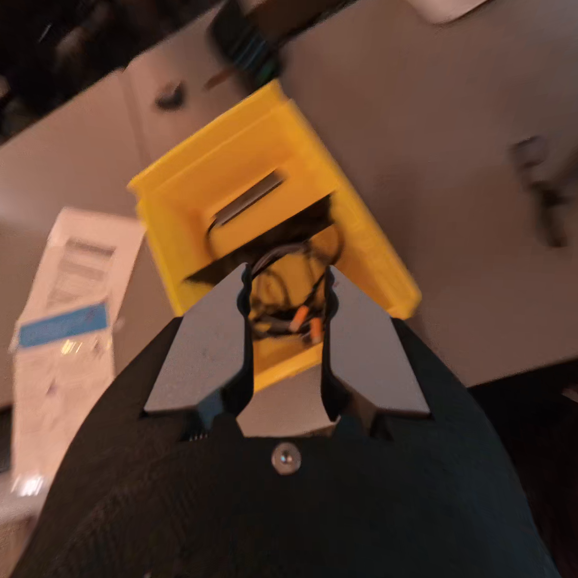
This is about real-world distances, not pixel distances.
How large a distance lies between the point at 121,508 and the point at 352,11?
1.988 ft

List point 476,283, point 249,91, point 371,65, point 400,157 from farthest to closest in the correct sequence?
point 249,91 → point 371,65 → point 400,157 → point 476,283

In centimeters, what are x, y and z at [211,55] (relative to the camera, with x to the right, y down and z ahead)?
(-14.3, -43.2, 44.8)

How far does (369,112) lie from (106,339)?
1.760ft

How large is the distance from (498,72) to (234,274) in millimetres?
449

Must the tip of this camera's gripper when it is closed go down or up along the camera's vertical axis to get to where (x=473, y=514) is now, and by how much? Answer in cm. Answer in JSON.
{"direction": "down", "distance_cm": 5.5}

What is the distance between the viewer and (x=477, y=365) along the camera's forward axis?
0.870 feet

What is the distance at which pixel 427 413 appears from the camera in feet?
0.20

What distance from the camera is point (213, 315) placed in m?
0.09

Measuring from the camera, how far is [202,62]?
0.45 meters

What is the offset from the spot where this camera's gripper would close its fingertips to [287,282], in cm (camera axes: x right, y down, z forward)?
(-0.2, 0.6, 18.0)

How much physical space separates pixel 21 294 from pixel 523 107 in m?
0.85

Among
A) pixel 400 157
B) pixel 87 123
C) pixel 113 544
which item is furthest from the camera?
pixel 87 123

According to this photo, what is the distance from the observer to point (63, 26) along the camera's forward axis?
1289mm

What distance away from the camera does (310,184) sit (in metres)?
0.35

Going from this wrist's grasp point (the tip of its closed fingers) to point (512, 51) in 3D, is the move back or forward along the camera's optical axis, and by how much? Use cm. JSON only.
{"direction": "forward", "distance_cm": 16.2}

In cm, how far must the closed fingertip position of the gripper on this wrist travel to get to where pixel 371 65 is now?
40.1

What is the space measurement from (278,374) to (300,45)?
515 millimetres

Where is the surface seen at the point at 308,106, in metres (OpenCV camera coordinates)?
(0.031, -0.284, 0.377)

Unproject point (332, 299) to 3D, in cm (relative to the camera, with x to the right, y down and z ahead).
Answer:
(1.8, 0.4, 10.3)

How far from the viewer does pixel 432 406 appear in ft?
0.21

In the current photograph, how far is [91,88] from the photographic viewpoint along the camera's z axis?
0.52 m

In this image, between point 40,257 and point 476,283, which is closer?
point 476,283

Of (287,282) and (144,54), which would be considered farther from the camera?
(144,54)

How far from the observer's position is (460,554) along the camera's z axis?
3.9cm

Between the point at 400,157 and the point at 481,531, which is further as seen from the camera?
the point at 400,157

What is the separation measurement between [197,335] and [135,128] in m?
0.56
